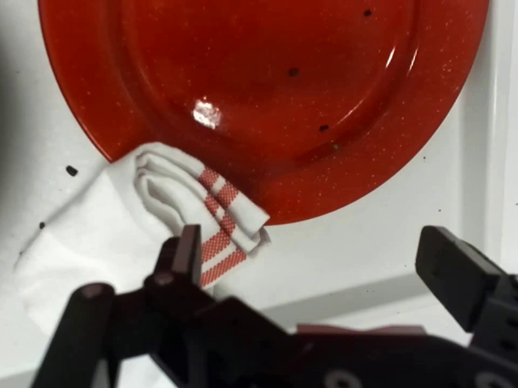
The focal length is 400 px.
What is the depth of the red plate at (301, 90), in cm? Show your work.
Actual size ~ 24.1 cm
Edge pixels: (73, 111), (447, 111)
Apparent size = 447 - 73 = 374 px
Depth = focal length * actual size / apparent size = 400 * 24.1 / 374 = 25.8 cm
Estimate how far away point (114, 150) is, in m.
0.245
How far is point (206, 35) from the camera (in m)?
0.242
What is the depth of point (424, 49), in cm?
25.6
